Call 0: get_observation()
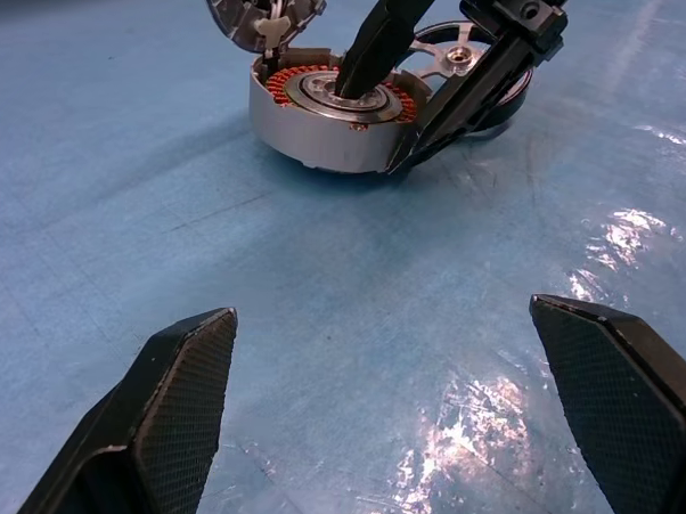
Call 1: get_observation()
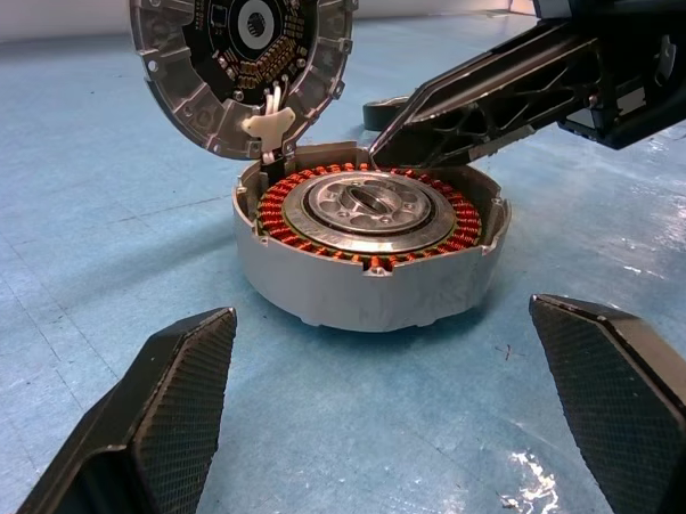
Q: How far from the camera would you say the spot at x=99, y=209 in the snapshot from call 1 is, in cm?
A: about 18.3 cm
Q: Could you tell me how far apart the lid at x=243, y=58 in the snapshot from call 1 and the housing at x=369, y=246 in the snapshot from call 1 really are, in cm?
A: about 7.5 cm
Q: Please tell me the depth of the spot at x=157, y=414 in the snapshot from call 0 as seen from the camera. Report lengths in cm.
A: about 6.6 cm
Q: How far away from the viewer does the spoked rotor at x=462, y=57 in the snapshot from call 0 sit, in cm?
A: about 24.3 cm
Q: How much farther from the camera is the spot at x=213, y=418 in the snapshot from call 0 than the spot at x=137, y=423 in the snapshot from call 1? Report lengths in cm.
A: 2.8 cm
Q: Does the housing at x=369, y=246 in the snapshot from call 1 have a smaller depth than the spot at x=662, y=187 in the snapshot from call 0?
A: yes
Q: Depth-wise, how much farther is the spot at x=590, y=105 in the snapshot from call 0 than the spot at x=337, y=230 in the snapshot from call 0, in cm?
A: about 8.3 cm
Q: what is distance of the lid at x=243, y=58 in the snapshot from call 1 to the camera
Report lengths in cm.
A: about 14.5 cm
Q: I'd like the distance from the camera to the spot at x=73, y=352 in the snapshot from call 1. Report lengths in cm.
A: about 12.3 cm
